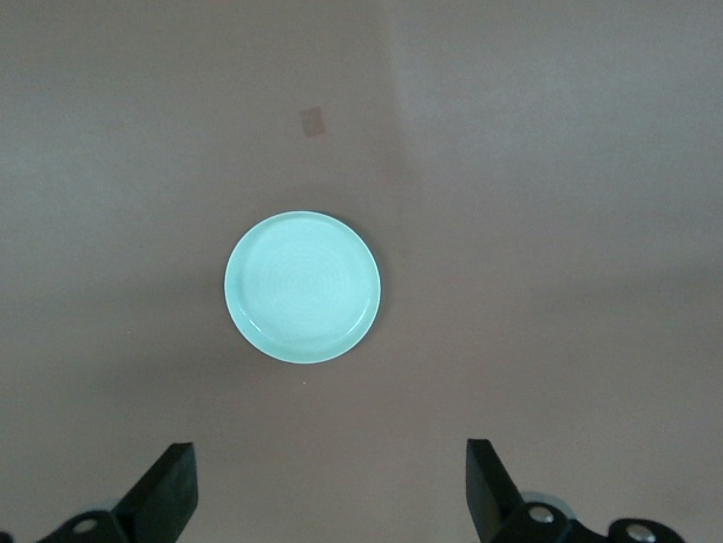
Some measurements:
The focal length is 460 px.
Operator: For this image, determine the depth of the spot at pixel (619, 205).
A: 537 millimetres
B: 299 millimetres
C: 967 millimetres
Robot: A
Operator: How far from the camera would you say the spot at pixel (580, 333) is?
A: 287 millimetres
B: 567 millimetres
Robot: B
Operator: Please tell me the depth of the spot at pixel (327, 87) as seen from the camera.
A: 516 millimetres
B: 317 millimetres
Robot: A
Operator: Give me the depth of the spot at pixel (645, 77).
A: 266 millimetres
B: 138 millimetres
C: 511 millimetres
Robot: C
